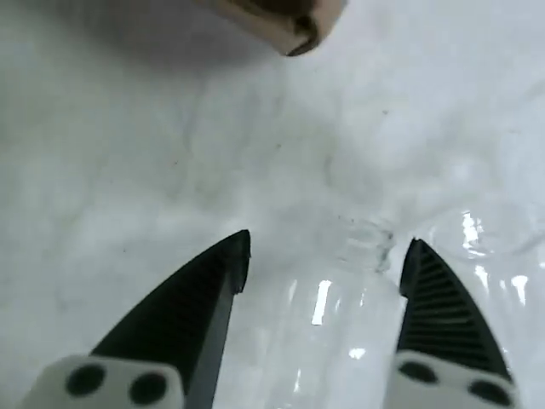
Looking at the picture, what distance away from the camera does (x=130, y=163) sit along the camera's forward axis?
132 millimetres

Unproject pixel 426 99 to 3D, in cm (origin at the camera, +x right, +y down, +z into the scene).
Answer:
(5.1, -3.7, 13.4)

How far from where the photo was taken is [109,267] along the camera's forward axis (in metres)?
0.14

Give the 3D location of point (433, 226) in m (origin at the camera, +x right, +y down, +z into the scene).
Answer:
(0.058, 0.008, 0.146)

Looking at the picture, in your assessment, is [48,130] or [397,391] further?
[48,130]

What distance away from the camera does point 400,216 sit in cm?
14.4

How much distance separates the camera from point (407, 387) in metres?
0.07

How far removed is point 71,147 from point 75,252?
37 mm

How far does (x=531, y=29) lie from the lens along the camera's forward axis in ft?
0.43

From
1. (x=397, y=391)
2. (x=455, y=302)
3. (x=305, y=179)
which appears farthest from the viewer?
(x=305, y=179)

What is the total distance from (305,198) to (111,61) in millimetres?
78

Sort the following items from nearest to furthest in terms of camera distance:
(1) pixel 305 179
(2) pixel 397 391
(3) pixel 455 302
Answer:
(2) pixel 397 391 < (3) pixel 455 302 < (1) pixel 305 179

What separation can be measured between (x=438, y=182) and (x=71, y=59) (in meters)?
0.13

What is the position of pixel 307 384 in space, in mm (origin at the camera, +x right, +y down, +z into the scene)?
(11, 74, 159)

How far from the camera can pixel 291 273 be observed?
0.481 ft

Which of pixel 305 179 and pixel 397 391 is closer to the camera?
pixel 397 391

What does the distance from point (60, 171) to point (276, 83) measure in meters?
0.08

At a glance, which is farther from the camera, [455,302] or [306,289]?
[306,289]

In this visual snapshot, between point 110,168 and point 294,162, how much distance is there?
0.207 feet

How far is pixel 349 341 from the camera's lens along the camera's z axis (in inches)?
6.10

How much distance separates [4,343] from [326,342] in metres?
0.12

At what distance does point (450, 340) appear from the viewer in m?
0.09

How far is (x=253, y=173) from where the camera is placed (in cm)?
13.6
